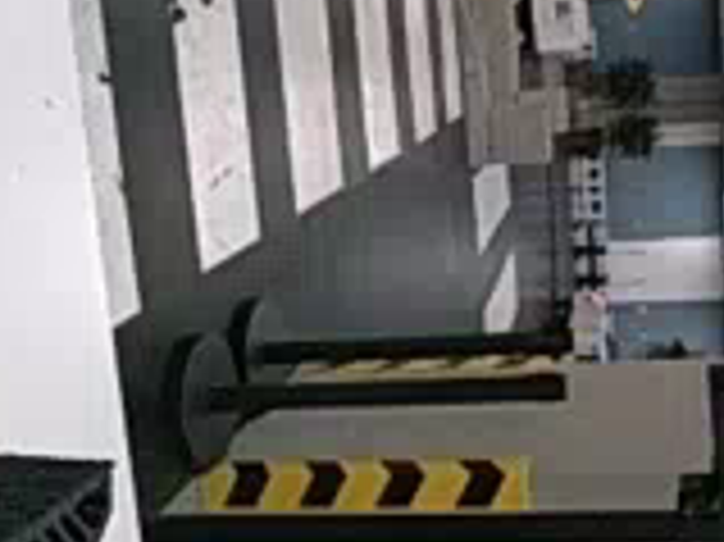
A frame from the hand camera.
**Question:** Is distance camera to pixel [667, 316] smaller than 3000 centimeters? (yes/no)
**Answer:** yes

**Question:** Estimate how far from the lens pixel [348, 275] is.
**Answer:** 376 centimeters

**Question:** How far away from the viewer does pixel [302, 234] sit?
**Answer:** 327 centimeters

